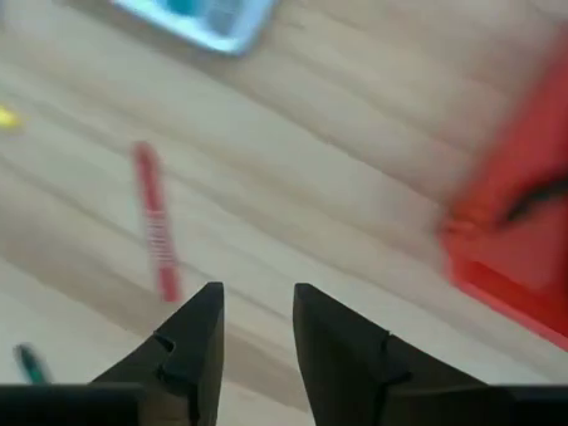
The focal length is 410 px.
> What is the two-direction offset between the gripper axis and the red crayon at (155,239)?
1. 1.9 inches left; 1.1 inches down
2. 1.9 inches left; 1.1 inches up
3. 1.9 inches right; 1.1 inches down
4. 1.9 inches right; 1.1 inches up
1. 1.9 inches left; 1.1 inches down
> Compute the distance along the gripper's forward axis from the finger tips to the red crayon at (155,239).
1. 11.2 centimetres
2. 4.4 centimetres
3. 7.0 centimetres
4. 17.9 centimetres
1. 11.2 centimetres
